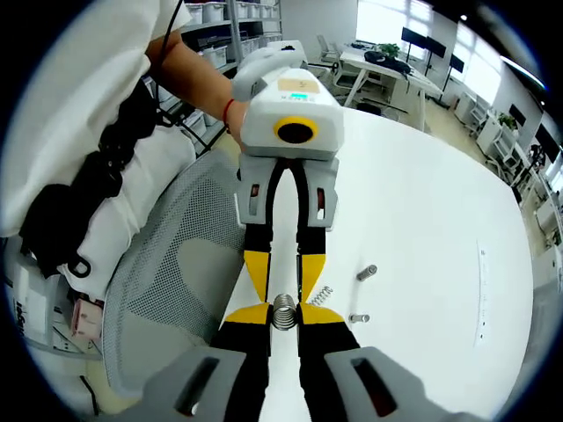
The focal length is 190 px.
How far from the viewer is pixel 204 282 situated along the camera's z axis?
303 millimetres

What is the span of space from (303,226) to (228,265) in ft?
0.789

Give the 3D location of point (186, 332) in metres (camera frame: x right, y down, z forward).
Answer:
(-0.170, 0.198, 0.240)

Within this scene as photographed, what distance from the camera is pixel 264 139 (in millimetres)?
125

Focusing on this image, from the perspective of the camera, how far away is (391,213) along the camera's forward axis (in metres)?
0.363

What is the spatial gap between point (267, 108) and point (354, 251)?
0.977 feet

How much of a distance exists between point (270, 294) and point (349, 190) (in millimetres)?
276

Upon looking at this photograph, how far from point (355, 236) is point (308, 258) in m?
0.222

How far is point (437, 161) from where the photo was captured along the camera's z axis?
455mm

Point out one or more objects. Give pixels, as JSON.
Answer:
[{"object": "grey mesh chair", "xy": [168, 291]}]

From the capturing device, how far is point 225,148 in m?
1.692

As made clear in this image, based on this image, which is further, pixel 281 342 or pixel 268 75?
pixel 281 342

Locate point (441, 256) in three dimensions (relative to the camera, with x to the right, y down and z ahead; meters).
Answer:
(0.351, 0.087, 0.301)

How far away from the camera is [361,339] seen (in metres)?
0.243

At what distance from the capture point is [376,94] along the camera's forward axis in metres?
2.199

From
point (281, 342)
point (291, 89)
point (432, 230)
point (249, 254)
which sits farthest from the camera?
point (432, 230)

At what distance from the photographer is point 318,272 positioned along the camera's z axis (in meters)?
0.153

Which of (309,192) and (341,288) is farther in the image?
(341,288)
